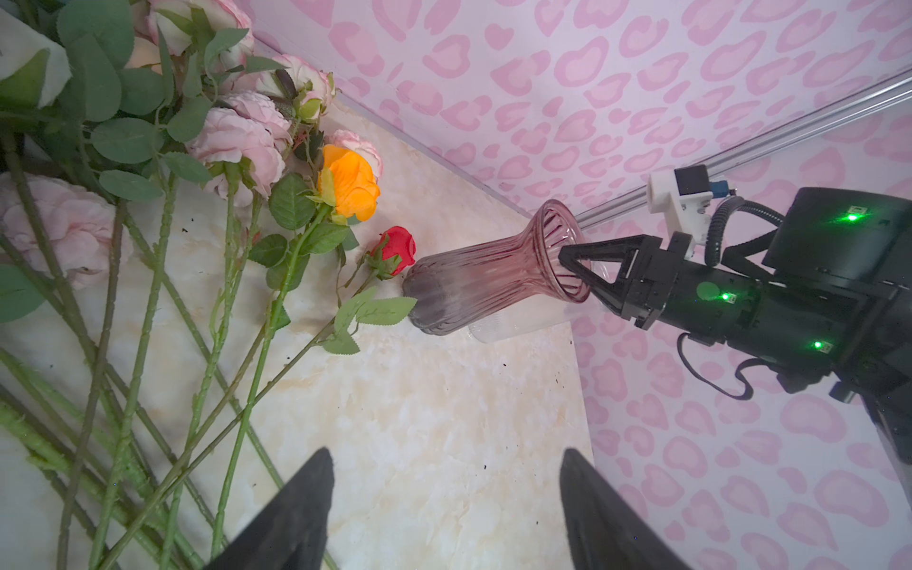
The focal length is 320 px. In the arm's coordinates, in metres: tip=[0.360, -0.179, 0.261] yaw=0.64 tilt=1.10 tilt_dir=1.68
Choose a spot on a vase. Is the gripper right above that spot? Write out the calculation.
Vase: pixel (463, 283)
Going straight down, the gripper lands at: (217, 449)
Gap right in the image ≈ 0.182 m
Gap up in the image ≈ 0.159 m
Image right, in the arm's axes = (cos(yaw), sin(yaw)) = (cos(0.64), sin(0.64)) = (0.802, 0.597)
Image up, in the arm's axes = (-sin(yaw), cos(yaw)) = (-0.597, 0.802)
Move = gap right · image right + gap up · image up = 0.182 · (0.802, 0.597) + 0.159 · (-0.597, 0.802) = (0.051, 0.236) m
New position = tip + move = (0.360, -0.179) + (0.051, 0.236) = (0.411, 0.057) m
Distance to move = √(0.051² + 0.236²) = 0.241 m
Lined up (within 0.02 m)? 0.241 ≥ 0.02, so no
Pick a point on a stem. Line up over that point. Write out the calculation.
Stem: pixel (121, 203)
Going straight down, the gripper lands at: (217, 449)
Gap right in the image ≈ -0.103 m
Gap up in the image ≈ 0.154 m
Image right, in the arm's axes = (cos(yaw), sin(yaw)) = (cos(0.64), sin(0.64)) = (0.802, 0.597)
Image up, in the arm's axes = (-sin(yaw), cos(yaw)) = (-0.597, 0.802)
Move = gap right · image right + gap up · image up = -0.103 · (0.802, 0.597) + 0.154 · (-0.597, 0.802) = (-0.175, 0.062) m
New position = tip + move = (0.360, -0.179) + (-0.175, 0.062) = (0.185, -0.117) m
Distance to move = √((-0.175)² + 0.062²) = 0.186 m
Already lined up (within 0.02 m)? 0.186 ≥ 0.02, so no
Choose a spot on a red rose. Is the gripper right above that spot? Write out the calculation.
Red rose: pixel (400, 244)
Going straight down, the gripper lands at: (217, 449)
Gap right in the image ≈ 0.128 m
Gap up in the image ≈ 0.207 m
Image right, in the arm's axes = (cos(yaw), sin(yaw)) = (cos(0.64), sin(0.64)) = (0.802, 0.597)
Image up, in the arm's axes = (-sin(yaw), cos(yaw)) = (-0.597, 0.802)
Move = gap right · image right + gap up · image up = 0.128 · (0.802, 0.597) + 0.207 · (-0.597, 0.802) = (-0.021, 0.242) m
New position = tip + move = (0.360, -0.179) + (-0.021, 0.242) = (0.339, 0.063) m
Distance to move = √((-0.021)² + 0.242²) = 0.243 m
Lined up (within 0.02 m)? 0.243 ≥ 0.02, so no
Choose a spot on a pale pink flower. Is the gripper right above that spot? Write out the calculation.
Pale pink flower: pixel (346, 139)
Going straight down, the gripper lands at: (217, 449)
Gap right in the image ≈ 0.039 m
Gap up in the image ≈ 0.292 m
Image right, in the arm's axes = (cos(yaw), sin(yaw)) = (cos(0.64), sin(0.64)) = (0.802, 0.597)
Image up, in the arm's axes = (-sin(yaw), cos(yaw)) = (-0.597, 0.802)
Move = gap right · image right + gap up · image up = 0.039 · (0.802, 0.597) + 0.292 · (-0.597, 0.802) = (-0.143, 0.257) m
New position = tip + move = (0.360, -0.179) + (-0.143, 0.257) = (0.217, 0.078) m
Distance to move = √((-0.143)² + 0.257²) = 0.294 m
Lined up (within 0.02 m)? 0.294 ≥ 0.02, so no
